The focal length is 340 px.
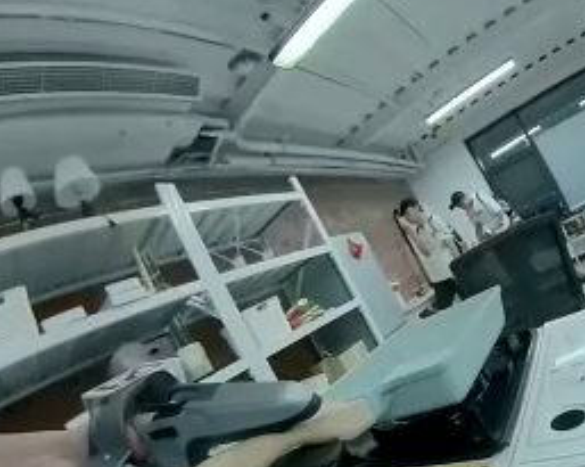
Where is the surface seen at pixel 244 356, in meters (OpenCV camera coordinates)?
(-0.231, 0.548, 1.514)

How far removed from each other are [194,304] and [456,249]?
243.6 centimetres

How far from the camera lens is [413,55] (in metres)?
3.27

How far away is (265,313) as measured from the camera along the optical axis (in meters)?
1.78

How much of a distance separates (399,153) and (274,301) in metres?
3.62

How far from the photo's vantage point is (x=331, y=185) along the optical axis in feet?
13.31

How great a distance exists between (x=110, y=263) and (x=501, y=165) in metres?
4.57

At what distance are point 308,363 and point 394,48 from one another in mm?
2867

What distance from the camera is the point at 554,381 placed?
19.4 centimetres

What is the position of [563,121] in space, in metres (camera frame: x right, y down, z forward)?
(3.392, -1.693, 3.793)

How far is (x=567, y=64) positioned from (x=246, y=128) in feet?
13.61

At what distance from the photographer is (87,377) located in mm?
1625

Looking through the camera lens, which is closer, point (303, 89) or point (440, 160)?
point (303, 89)

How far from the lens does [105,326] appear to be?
127.2 cm

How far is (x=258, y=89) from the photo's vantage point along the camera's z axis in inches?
102.59

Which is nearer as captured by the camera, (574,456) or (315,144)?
(574,456)

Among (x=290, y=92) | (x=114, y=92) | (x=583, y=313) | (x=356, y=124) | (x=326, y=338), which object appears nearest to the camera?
(x=583, y=313)

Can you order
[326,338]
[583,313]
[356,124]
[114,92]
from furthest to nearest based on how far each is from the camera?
[356,124], [326,338], [114,92], [583,313]

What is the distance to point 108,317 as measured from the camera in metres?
1.27

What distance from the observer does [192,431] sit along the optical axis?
0.606ft

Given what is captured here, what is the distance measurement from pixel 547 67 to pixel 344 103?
9.633ft

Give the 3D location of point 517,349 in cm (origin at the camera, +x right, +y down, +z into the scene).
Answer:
(23.6, 11.1, 29.8)

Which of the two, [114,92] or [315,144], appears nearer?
[114,92]
